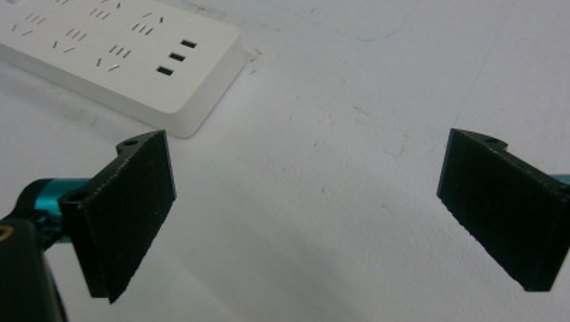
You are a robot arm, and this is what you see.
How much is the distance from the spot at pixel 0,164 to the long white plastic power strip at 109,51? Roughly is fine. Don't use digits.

Eleven centimetres

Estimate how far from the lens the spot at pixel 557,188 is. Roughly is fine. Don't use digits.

Seven centimetres

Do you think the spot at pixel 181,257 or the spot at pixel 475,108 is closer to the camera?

The spot at pixel 181,257

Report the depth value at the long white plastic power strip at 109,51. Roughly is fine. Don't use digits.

Twenty-one centimetres

